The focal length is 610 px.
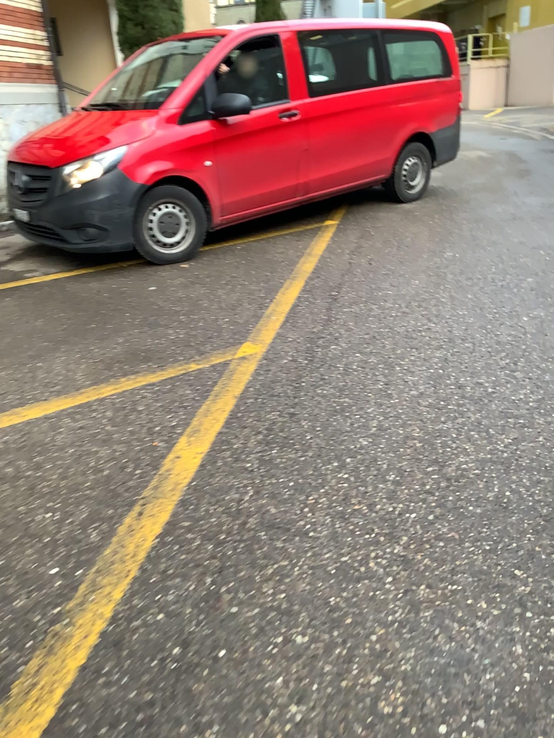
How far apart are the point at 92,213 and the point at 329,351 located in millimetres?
2489

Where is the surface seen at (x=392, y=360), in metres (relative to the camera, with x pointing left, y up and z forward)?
(-0.60, 0.00, 3.14)

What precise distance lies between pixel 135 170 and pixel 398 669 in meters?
4.34

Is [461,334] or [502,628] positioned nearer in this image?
[502,628]

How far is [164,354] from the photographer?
3.36 m

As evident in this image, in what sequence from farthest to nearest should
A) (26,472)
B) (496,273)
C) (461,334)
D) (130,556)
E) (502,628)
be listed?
1. (496,273)
2. (461,334)
3. (26,472)
4. (130,556)
5. (502,628)

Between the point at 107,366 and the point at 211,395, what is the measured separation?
2.35 ft

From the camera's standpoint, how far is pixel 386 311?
3820 mm

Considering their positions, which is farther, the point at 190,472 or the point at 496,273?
the point at 496,273

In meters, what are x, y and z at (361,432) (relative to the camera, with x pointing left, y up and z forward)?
(-0.35, -0.29, 2.51)

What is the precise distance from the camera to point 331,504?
6.87 ft

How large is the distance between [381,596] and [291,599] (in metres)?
0.25

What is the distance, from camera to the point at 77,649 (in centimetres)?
159

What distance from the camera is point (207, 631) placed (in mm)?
1622

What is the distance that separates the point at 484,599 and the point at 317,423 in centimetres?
107

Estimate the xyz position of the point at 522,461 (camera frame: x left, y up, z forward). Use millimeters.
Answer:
(-910, -370, 2250)

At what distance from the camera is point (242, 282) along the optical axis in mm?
4547

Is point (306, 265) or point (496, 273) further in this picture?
point (306, 265)

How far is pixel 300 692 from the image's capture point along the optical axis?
144 centimetres

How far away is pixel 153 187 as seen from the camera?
4.92 m

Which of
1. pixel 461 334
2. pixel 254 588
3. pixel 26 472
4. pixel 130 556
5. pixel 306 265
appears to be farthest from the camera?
pixel 306 265

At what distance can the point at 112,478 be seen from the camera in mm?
2293

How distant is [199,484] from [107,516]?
343 millimetres
